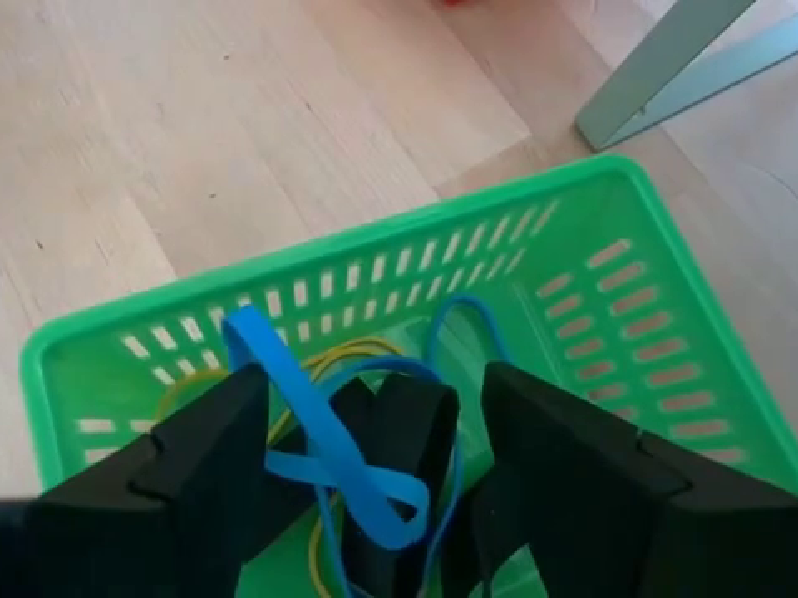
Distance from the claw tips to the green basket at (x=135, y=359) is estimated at 2.6 in.
